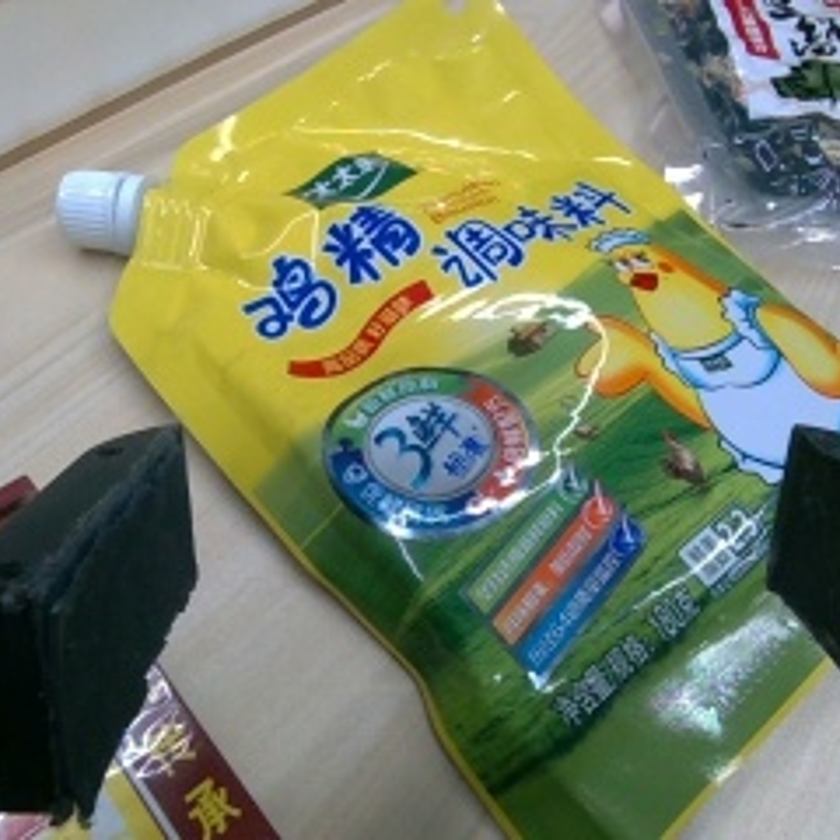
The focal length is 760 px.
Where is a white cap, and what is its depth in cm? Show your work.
Pixel: (99, 197)
Endpoints: (59, 203), (139, 215)
Size in pixels = √((139 − 59)² + (215 − 203)²) = 81 px
True size ≈ 2.1 cm
Distance from the camera = focal length × true size / size in pixels = 760 × 2.1 / 81 = 19.7 cm
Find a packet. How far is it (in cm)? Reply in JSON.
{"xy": [491, 376], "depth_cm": 16.3}
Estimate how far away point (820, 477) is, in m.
0.087
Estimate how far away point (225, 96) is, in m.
0.251
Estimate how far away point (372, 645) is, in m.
0.148
